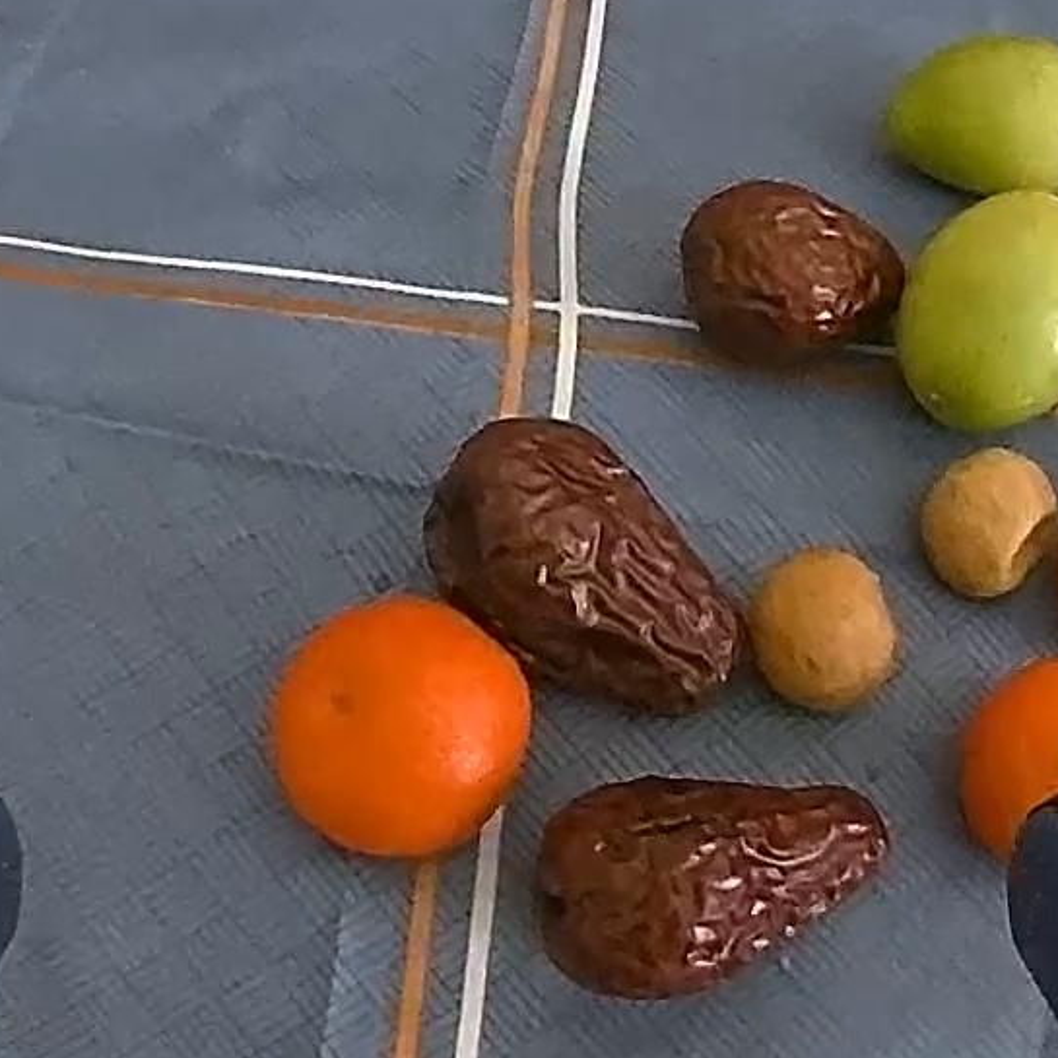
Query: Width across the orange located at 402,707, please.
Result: 37 mm
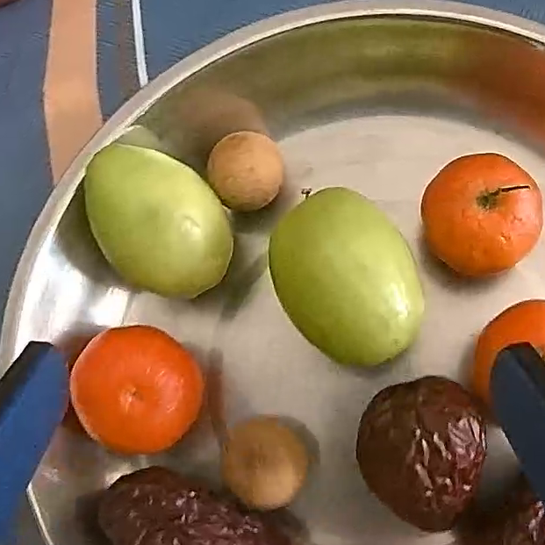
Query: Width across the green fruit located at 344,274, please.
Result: 37 mm
